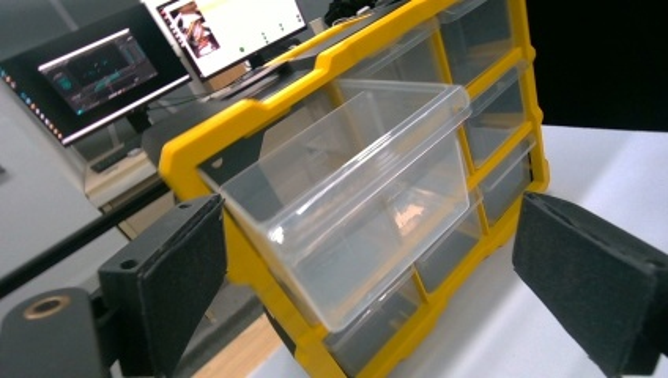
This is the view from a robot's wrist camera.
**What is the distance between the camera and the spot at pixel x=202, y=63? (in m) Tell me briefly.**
Roughly 1.63 m.

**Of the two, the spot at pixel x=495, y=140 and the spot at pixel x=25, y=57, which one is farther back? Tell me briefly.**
the spot at pixel x=25, y=57

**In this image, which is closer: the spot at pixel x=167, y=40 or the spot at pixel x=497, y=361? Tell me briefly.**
The spot at pixel x=497, y=361 is in front.

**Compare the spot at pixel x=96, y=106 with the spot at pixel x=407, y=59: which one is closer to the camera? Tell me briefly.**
The spot at pixel x=407, y=59.

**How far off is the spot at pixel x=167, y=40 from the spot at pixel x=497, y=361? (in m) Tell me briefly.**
1.76 m

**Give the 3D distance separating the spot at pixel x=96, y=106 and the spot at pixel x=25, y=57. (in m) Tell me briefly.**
The distance is about 0.28 m.

